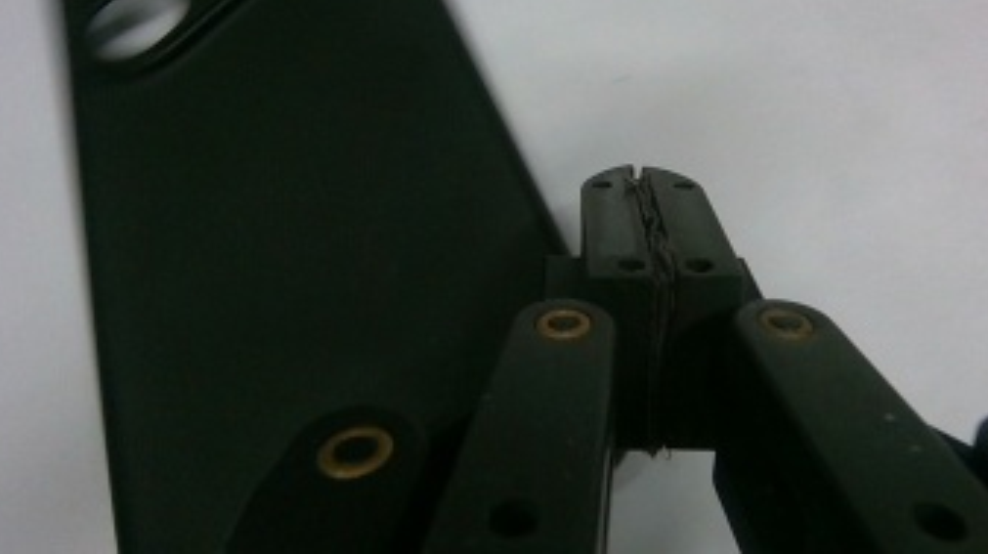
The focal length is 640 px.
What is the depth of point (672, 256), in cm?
8.2
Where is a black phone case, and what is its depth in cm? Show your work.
Location: (321, 233)
Endpoints: (85, 215), (523, 169)
Apparent size = √((523 − 85)² + (215 − 169)²) = 440 px
True size ≈ 7.5 cm
Distance = focal length × true size / apparent size = 640 × 7.5 / 440 = 10.9 cm
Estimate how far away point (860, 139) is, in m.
0.13
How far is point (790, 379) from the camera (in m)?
0.06
